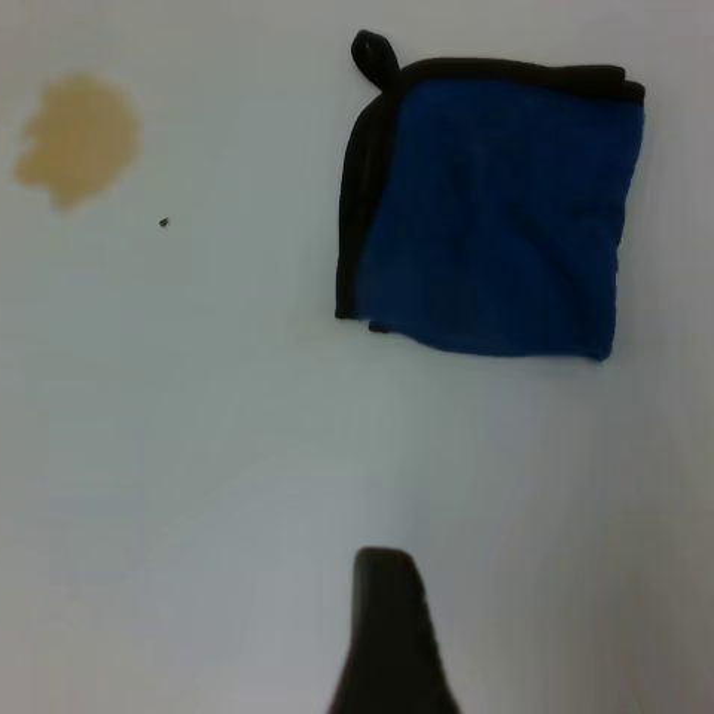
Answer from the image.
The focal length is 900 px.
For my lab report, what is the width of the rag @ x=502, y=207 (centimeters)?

11.0

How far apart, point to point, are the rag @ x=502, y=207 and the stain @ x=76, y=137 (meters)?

0.186

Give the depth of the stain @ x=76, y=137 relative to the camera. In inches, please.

15.9

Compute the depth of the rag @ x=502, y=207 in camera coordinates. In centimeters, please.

35.8

